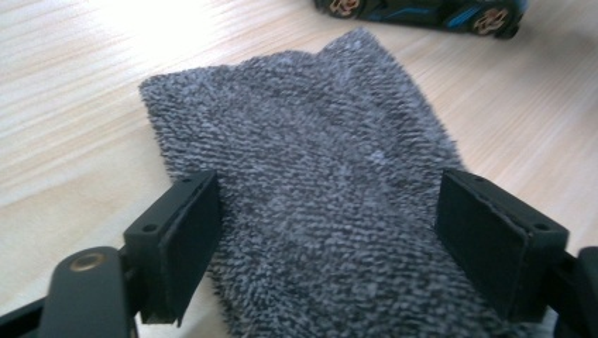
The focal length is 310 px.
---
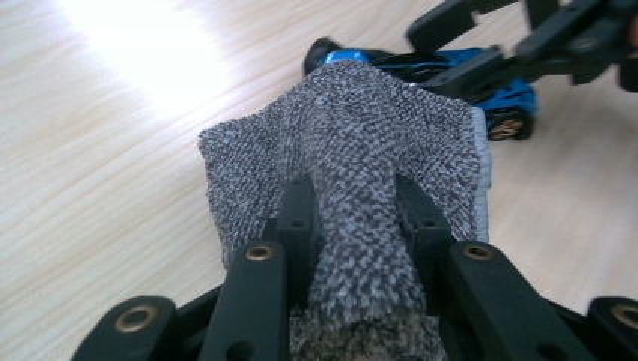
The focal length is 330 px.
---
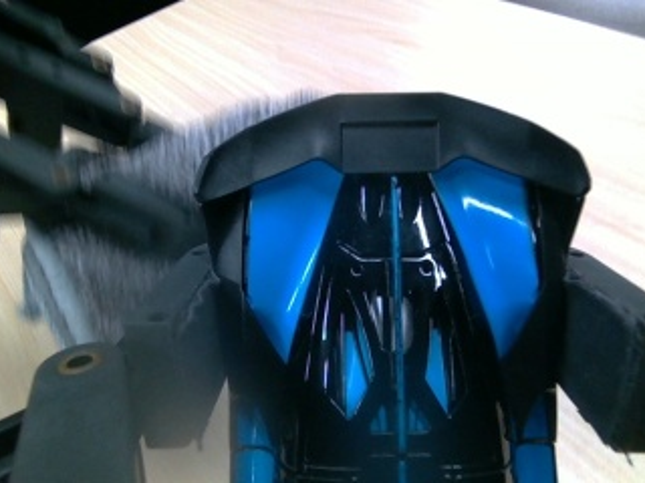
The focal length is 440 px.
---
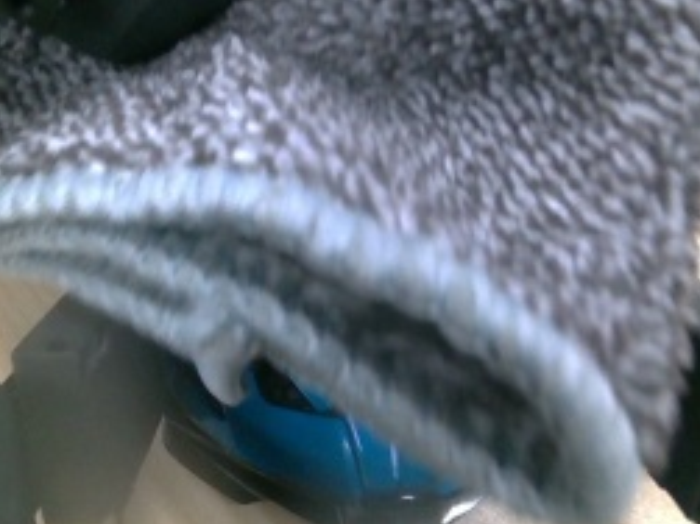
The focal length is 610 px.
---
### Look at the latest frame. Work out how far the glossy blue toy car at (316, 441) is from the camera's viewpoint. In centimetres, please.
7.3

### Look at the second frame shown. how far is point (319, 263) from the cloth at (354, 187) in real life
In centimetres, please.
1.8

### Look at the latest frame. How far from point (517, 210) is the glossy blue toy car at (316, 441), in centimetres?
3.5

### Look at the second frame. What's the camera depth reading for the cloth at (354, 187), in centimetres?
7.2

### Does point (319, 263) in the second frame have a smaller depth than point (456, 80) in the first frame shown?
yes

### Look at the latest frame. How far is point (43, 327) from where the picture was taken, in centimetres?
6.8

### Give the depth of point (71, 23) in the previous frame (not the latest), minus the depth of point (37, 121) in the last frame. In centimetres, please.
49.0

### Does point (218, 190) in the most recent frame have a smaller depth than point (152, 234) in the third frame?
yes

